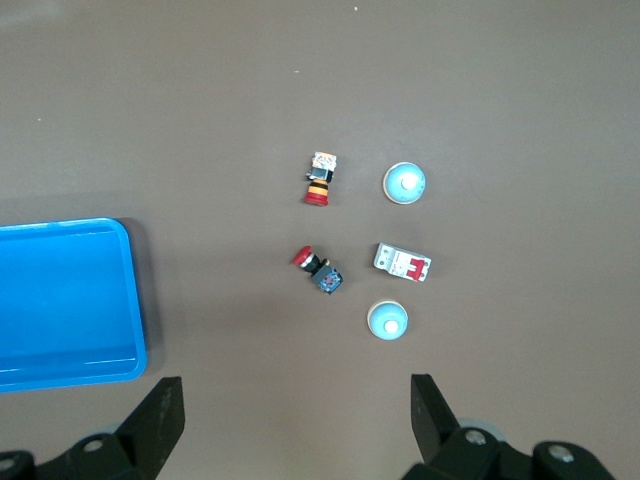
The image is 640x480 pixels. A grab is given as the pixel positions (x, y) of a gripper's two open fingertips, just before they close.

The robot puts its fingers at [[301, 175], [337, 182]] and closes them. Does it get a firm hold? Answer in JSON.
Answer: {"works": true}

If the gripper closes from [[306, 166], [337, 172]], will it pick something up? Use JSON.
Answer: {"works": true}

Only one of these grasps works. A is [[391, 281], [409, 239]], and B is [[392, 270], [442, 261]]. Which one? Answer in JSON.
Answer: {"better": "A", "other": "finger_hits_object"}

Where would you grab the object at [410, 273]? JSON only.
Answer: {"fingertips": [[395, 279], [406, 242]]}

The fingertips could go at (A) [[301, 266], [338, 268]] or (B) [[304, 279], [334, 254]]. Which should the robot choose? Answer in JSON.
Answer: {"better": "B", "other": "finger_hits_object"}

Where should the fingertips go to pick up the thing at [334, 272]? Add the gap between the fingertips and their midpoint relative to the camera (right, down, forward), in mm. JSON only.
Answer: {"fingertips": [[306, 280], [332, 254]], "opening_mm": 59, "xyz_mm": [-4, 41, 617]}

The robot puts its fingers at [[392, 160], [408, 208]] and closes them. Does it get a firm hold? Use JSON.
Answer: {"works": true}

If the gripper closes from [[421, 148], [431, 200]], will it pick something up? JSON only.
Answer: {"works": false, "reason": "slips"}

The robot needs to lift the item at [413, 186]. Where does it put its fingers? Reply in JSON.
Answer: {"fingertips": [[400, 157], [406, 209]]}

